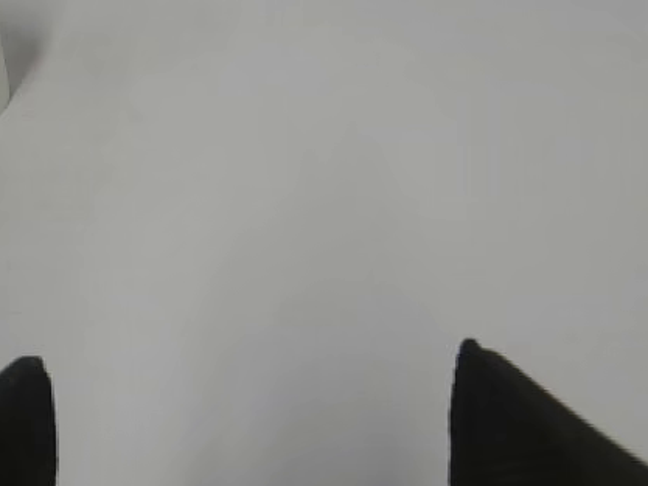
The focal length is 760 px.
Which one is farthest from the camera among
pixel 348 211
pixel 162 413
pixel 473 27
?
pixel 473 27

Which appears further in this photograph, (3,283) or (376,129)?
(376,129)

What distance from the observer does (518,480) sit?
0.098 meters

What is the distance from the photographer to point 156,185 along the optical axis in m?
0.409

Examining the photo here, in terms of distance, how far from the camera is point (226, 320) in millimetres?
367

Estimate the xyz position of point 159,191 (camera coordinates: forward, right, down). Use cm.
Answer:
(40.7, -8.9, -2.8)

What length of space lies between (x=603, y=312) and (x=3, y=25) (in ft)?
1.269

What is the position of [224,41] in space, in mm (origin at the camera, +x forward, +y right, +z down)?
(480, -63, -128)

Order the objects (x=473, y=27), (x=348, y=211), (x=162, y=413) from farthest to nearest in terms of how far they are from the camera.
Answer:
(x=473, y=27), (x=348, y=211), (x=162, y=413)

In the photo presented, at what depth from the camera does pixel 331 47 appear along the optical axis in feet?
1.596

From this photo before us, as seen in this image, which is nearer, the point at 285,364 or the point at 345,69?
the point at 285,364

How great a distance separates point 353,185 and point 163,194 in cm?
10.4

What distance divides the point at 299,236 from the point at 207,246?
0.048 metres

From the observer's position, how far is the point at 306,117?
0.450 m

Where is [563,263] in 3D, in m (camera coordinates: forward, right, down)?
(0.410, 0.124, 0.010)

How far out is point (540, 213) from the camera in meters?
0.427

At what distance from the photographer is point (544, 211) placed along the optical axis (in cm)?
42.8

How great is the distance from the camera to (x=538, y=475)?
0.094 m

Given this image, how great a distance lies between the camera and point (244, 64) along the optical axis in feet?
1.542

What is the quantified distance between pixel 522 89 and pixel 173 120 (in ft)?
0.705

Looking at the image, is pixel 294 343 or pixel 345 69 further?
pixel 345 69

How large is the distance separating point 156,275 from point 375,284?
0.363 feet

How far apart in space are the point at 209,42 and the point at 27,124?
12.6 centimetres
